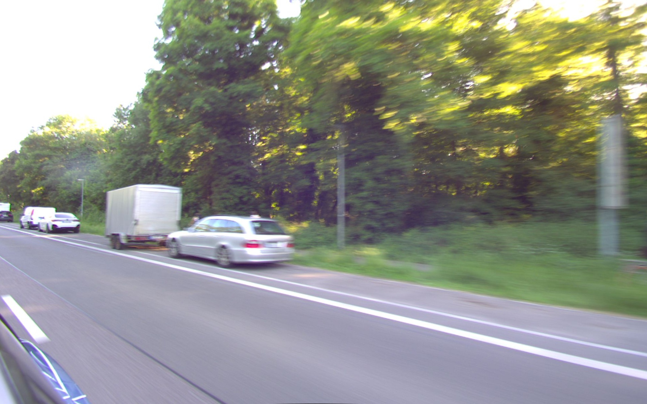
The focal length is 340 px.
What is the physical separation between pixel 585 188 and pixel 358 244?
9.49m

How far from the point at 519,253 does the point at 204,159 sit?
78.9 ft

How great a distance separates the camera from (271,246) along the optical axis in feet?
29.7

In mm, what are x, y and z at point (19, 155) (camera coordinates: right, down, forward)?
(-52257, -7782, 58706)

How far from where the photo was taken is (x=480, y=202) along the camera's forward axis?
681 inches

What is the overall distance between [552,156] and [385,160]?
1015 cm

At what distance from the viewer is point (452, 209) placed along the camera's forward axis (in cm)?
1647

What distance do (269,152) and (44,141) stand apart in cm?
4427

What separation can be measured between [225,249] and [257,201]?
15329 millimetres

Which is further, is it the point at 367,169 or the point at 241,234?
the point at 367,169

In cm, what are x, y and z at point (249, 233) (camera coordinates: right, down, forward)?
(-182, 84, 882)

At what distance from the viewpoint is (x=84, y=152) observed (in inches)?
1896

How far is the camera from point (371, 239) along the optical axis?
15.8m

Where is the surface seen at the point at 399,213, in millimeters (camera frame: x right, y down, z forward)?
(3650, 570, 15163)

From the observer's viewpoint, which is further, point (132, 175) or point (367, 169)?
point (132, 175)

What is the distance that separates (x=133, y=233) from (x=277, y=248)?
22.6 feet

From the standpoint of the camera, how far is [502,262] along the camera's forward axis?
10161mm

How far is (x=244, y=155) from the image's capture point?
23.3m

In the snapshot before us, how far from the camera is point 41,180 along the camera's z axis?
51.0 metres

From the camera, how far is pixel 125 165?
34.3m

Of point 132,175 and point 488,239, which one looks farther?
point 132,175

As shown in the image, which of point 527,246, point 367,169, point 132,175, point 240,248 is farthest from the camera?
point 132,175

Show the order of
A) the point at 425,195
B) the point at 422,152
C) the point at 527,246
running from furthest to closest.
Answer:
the point at 422,152, the point at 425,195, the point at 527,246
